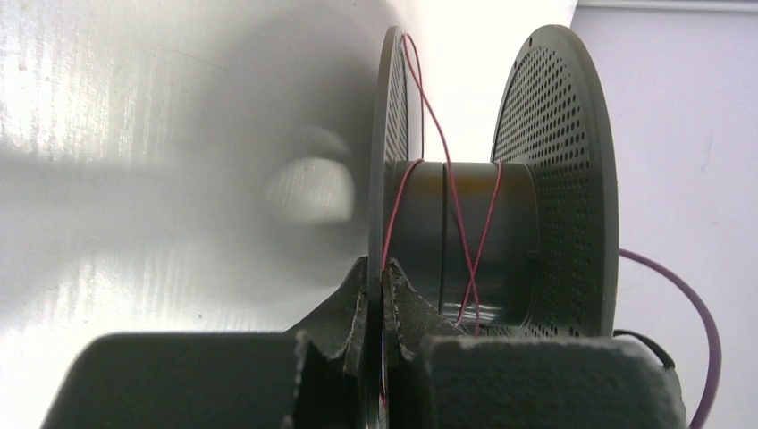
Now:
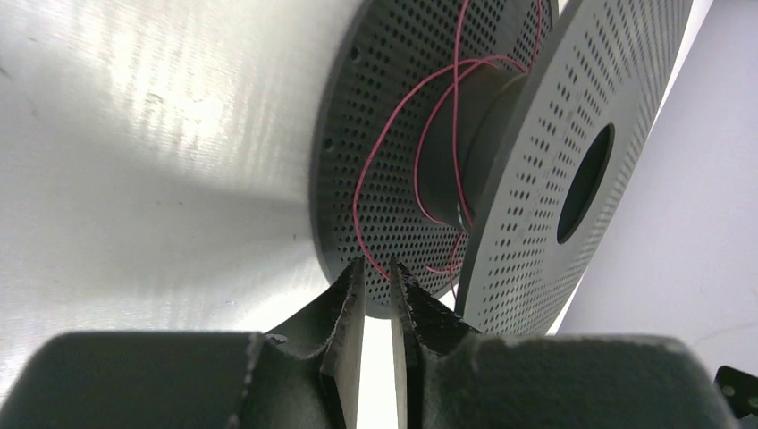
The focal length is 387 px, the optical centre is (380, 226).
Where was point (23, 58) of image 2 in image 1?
out of view
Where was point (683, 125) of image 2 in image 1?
hidden
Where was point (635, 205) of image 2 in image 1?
hidden
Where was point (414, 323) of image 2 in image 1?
on the gripper
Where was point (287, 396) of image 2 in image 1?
on the gripper
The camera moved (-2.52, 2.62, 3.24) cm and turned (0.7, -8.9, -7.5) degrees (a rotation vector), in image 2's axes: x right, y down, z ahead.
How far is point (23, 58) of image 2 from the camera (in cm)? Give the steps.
In image 1: out of view, so can't triangulate
Depth: about 7.0 cm
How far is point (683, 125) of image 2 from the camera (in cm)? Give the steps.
In image 1: hidden, so can't triangulate
Depth: about 68.0 cm
